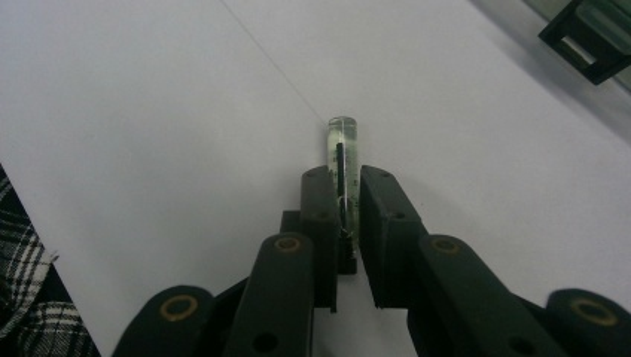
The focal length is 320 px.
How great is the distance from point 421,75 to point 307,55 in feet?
0.148

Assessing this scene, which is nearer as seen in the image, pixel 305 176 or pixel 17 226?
pixel 305 176

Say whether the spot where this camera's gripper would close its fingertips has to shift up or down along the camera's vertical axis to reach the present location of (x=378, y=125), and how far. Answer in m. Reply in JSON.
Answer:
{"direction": "up", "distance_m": 0.026}

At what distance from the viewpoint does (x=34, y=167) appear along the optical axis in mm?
124

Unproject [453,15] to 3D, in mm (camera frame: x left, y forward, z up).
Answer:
(-55, 128, 65)

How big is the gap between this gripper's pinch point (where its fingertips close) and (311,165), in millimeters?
15

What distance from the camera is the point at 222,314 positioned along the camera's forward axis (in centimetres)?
6.2

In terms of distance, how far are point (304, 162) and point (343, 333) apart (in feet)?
0.196

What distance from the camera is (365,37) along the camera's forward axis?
128 mm

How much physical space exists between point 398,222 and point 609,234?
0.088 m

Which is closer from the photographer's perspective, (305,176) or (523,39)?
(305,176)

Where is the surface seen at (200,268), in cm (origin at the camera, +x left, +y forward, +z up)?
(4.0, 11.3, -3.2)

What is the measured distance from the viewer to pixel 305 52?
0.128m

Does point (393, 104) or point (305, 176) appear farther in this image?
point (393, 104)

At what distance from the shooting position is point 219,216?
116 mm

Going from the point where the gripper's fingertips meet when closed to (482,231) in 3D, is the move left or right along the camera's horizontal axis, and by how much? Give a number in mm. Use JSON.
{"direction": "right", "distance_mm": 49}

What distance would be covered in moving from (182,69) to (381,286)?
0.112 m

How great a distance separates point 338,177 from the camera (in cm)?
9.4

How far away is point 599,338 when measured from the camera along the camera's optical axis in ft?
0.160

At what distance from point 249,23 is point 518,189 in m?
0.121

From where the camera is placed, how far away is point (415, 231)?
0.073m

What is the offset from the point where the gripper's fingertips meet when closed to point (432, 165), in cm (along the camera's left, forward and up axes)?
(-3.3, 0.3, 1.1)

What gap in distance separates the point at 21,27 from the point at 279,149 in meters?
0.126

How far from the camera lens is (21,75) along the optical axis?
0.133 m

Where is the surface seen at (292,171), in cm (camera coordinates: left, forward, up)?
(0.8, 11.8, 0.2)
